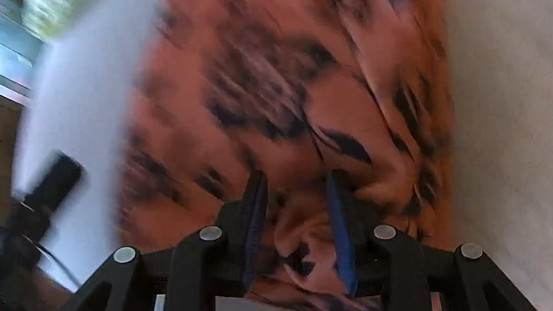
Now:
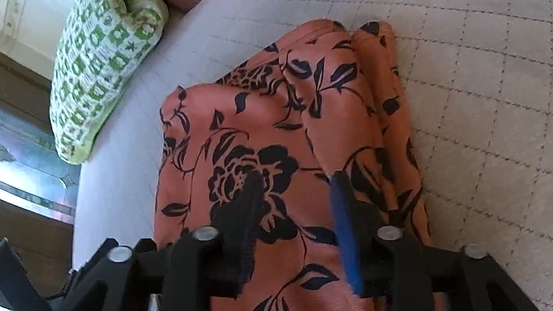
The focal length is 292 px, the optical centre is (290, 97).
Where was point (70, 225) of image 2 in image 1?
[24, 108]
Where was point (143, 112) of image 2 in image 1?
out of view
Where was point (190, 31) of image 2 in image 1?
out of view
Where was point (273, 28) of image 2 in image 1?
out of view
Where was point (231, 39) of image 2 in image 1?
out of view
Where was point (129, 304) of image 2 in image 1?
on the gripper
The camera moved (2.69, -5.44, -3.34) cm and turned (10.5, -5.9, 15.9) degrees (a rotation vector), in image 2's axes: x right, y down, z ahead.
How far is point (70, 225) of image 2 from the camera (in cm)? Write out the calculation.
Same point in image 1: (24, 108)
Lens distortion: too large to triangulate
Depth by eye ≈ 81.2 cm
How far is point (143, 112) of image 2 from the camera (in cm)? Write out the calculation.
Same point in image 1: out of view, so can't triangulate
Depth by eye ≈ 50.5 cm
